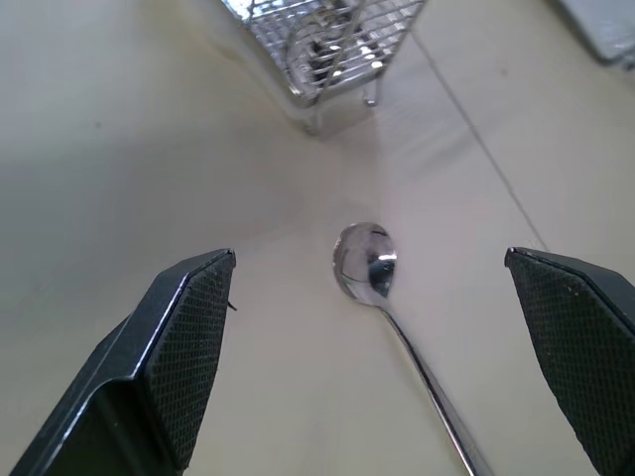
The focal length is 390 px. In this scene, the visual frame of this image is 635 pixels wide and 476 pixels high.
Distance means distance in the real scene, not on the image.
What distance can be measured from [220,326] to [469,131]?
30.4 centimetres

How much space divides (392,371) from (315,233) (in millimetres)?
93

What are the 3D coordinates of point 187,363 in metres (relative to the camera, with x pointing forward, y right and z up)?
(0.070, -0.023, -0.023)

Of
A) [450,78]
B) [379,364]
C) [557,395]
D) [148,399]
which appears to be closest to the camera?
[148,399]

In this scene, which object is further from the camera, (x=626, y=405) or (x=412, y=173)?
(x=412, y=173)

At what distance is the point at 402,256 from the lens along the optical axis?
254 mm

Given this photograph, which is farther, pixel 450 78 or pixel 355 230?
pixel 450 78

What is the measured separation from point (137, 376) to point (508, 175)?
1.099 ft

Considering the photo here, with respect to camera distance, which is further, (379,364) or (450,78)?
(450,78)

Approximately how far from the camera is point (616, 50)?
18.01 inches

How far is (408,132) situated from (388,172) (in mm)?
46

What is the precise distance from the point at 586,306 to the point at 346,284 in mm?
168

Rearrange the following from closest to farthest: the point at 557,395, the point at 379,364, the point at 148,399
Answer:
the point at 148,399 < the point at 557,395 < the point at 379,364

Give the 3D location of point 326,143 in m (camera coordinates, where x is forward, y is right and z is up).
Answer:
(0.271, 0.010, 0.066)

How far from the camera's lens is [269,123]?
0.261 meters

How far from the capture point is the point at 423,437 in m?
0.207

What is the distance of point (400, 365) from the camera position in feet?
0.733

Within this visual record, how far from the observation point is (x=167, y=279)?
7.8 centimetres

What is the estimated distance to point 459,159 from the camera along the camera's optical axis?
0.311m

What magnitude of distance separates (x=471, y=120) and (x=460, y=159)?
4.8cm

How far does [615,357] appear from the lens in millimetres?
64

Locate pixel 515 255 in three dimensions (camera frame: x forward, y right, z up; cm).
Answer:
(9.8, 5.1, -0.4)

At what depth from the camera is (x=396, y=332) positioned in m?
0.231
